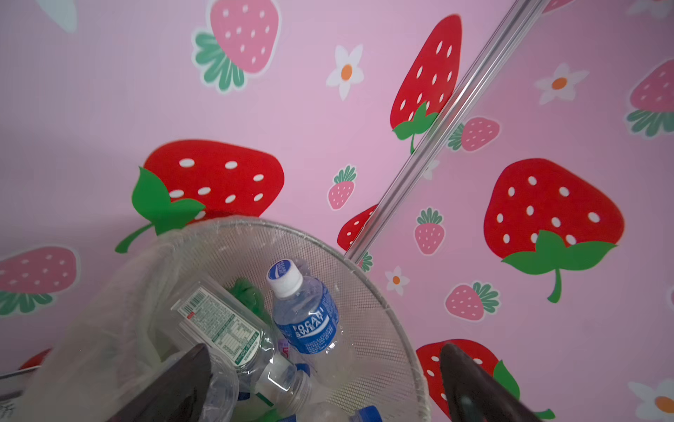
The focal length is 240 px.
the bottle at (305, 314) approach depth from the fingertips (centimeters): 11.8
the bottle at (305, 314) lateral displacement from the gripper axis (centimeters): 2.5 to the left
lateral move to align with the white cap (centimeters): 4.8 to the left
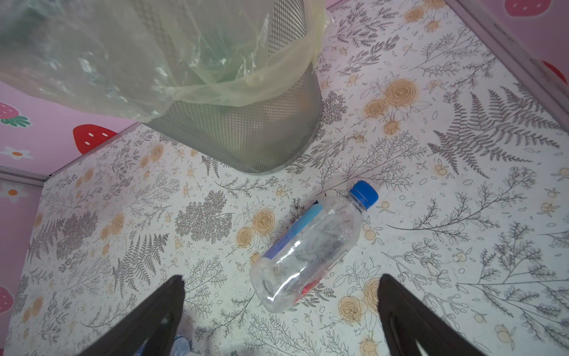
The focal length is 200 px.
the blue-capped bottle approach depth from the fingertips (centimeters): 15.7
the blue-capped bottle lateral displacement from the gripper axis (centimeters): 5.8 to the right
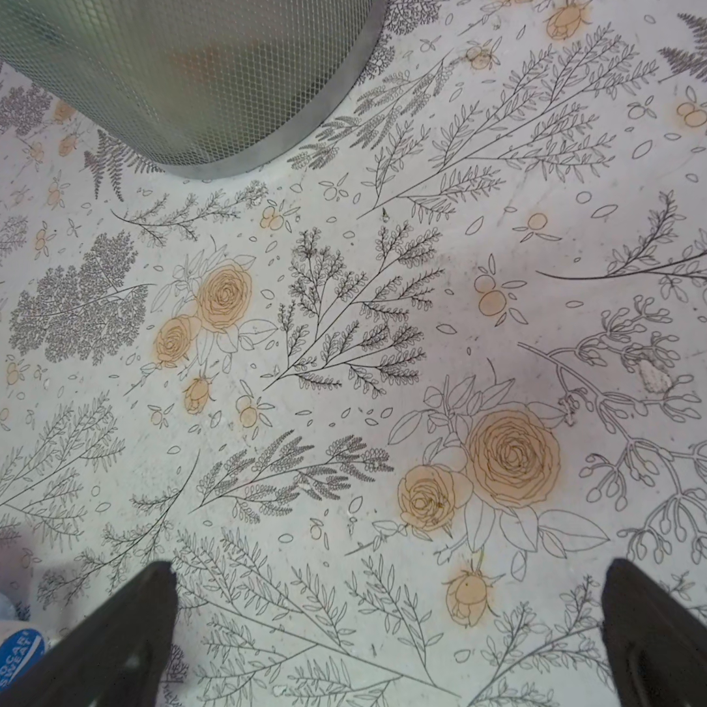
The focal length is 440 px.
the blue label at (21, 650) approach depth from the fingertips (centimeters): 6.4
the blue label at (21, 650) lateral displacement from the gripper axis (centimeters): 18.0 to the left
